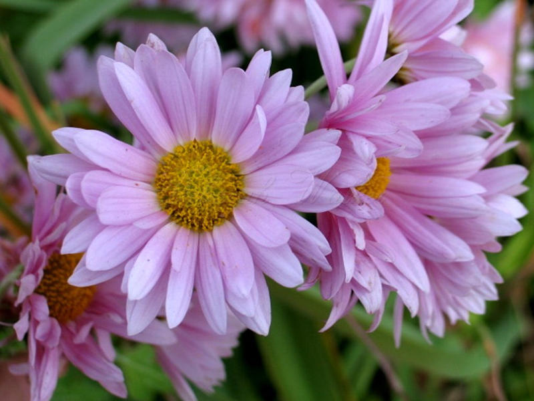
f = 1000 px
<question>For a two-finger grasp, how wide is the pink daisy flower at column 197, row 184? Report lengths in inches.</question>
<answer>2.2 inches</answer>
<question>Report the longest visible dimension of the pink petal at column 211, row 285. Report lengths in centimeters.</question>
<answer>1.9 centimeters</answer>
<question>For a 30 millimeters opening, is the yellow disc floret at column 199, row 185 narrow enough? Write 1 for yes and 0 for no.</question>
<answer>1</answer>
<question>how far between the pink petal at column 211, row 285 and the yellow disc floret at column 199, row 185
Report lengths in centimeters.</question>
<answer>2.2 centimeters</answer>
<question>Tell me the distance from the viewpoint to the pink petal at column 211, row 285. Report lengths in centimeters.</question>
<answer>18.6 centimeters</answer>
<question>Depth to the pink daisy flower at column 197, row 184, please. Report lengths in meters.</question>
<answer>0.197 meters</answer>
